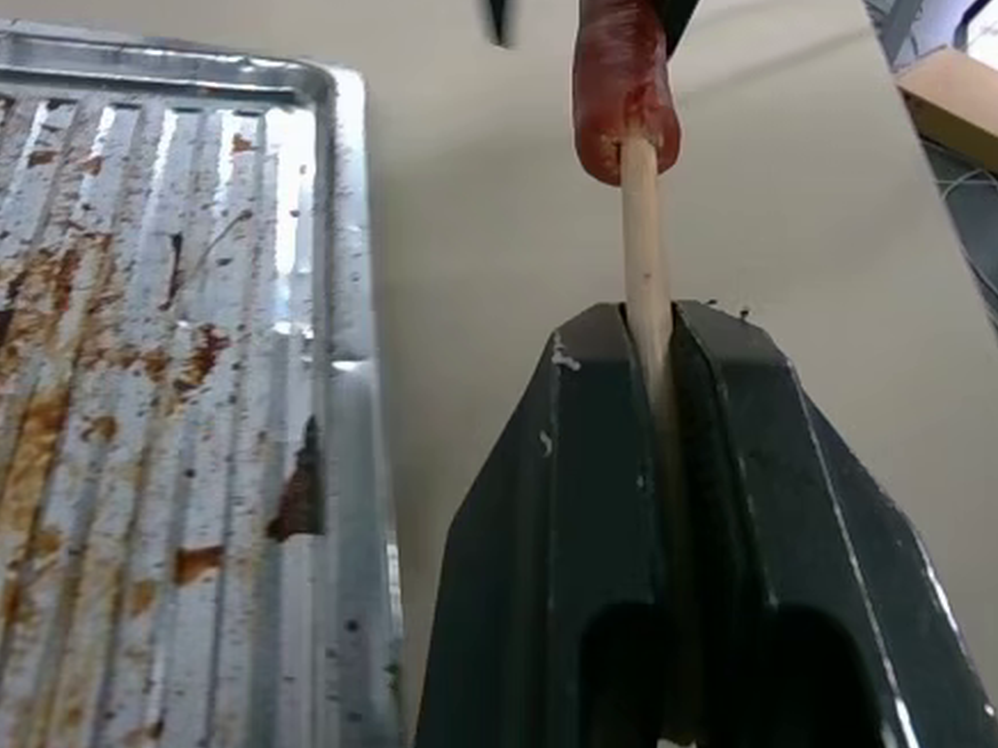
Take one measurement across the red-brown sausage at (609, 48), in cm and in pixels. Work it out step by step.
True span ≈ 1.5 cm
Opposite edges: (574, 51), (665, 44)
Apparent span = √((665 − 574)² + (51 − 44)²) = 91 px
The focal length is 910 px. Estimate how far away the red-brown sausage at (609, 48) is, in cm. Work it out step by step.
Distance = focal length × true span ÷ apparent span = 910 × 1.5 ÷ 91 = 15.0 cm
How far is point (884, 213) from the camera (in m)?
0.233
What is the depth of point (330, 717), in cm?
11.4
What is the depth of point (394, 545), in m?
0.129
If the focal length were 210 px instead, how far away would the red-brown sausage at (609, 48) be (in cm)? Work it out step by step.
Distance = focal length × true span ÷ apparent span = 210 × 1.5 ÷ 91 = 3.5 cm
